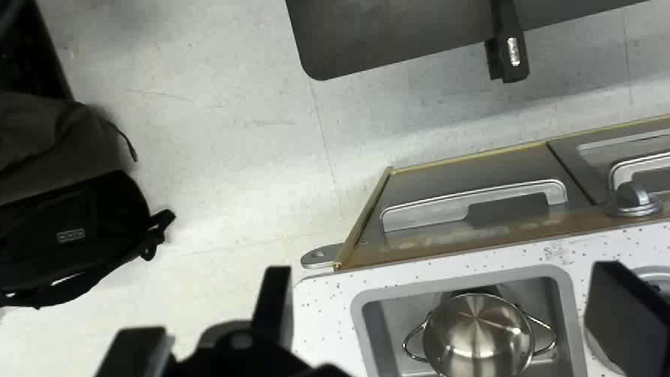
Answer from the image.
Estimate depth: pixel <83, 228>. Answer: Roughly 1.31 meters
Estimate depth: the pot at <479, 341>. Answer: Roughly 0.70 meters
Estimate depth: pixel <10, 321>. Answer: Roughly 1.61 meters
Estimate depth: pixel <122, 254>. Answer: Roughly 1.34 meters
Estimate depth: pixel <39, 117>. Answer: Roughly 1.27 meters
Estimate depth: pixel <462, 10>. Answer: Roughly 0.44 meters
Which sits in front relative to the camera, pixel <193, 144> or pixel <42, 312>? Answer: Pixel <193, 144>
